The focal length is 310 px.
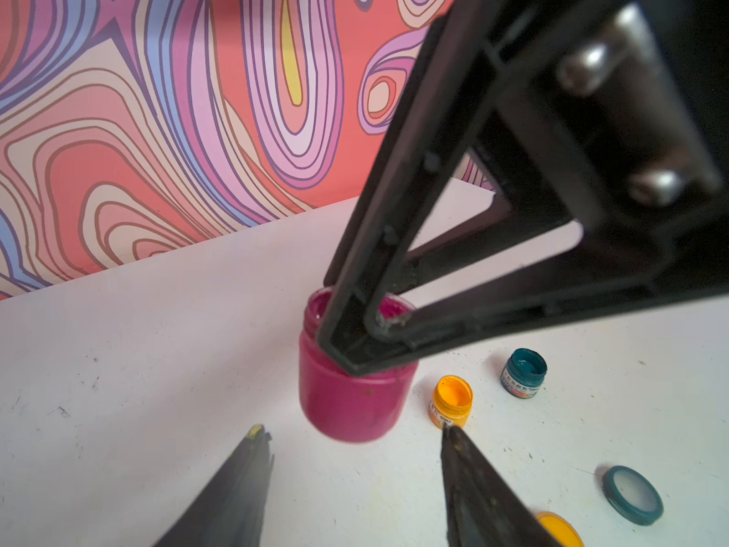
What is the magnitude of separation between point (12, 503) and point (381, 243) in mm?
323

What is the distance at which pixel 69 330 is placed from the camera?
32.2 cm

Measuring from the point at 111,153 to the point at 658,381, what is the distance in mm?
674

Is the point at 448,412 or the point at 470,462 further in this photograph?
the point at 448,412

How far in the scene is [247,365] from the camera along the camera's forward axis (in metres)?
0.306

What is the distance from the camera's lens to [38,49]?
0.987 ft

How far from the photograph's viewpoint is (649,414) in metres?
0.300

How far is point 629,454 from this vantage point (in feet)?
0.878

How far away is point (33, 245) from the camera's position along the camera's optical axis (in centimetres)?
35.9

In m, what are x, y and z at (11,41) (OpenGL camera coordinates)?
(-0.352, 0.216, -0.288)

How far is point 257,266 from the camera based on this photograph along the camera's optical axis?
17.28 inches

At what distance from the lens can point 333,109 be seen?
564 millimetres

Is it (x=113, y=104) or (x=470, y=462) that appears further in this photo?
(x=113, y=104)

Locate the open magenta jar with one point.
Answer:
(349, 402)

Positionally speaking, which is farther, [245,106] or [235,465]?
[245,106]

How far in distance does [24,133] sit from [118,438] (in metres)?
0.328

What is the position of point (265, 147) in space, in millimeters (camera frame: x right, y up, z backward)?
(-167, 199, -506)

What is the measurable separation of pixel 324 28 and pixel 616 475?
631 millimetres
